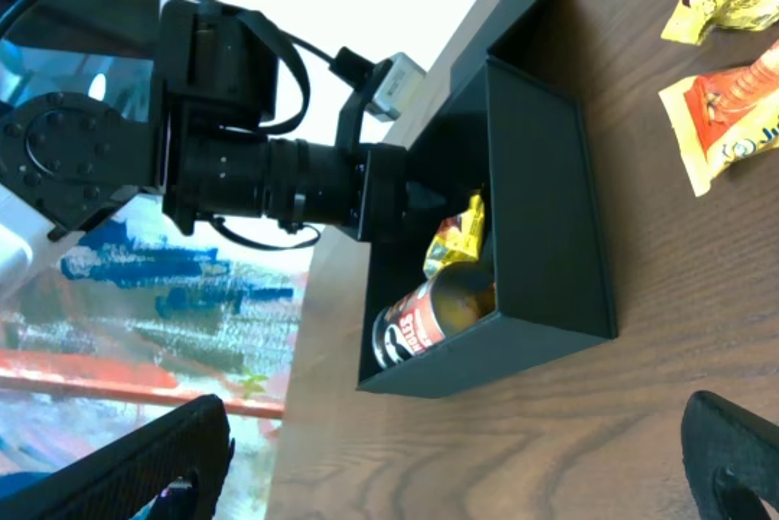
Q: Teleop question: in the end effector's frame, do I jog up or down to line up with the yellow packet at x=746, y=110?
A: up
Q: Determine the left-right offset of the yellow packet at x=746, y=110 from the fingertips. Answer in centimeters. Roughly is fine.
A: right 12 cm
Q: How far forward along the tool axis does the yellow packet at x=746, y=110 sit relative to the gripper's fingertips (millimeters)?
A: 132 mm
